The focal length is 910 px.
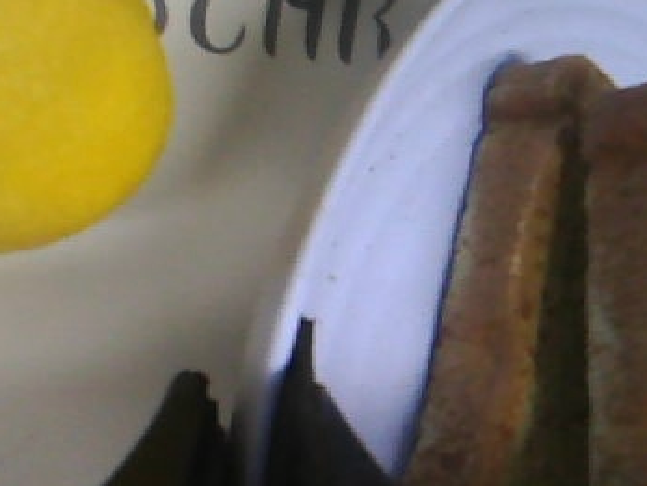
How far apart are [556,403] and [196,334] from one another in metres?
0.07

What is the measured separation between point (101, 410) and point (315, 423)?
86 mm

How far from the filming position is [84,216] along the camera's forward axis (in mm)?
137

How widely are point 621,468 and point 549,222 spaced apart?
4.5 cm

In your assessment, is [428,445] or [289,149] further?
[289,149]

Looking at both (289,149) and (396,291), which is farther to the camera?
(289,149)

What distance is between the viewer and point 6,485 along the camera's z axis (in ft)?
0.53

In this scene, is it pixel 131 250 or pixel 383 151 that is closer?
pixel 383 151

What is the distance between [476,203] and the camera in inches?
7.01

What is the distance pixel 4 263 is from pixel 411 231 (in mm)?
76

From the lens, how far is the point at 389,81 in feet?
0.41

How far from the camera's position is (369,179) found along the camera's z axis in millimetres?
161

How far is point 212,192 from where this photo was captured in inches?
7.75

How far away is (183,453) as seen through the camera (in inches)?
3.71

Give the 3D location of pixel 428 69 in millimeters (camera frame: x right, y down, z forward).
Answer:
(19, -31, 164)

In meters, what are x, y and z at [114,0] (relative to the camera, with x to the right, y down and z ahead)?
(-0.031, -0.035, 0.131)

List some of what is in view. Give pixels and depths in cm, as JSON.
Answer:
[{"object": "plate", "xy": [538, 0], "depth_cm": 17.8}, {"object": "sandwich", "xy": [631, 390], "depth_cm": 15.3}]

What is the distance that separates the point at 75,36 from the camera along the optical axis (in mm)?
126
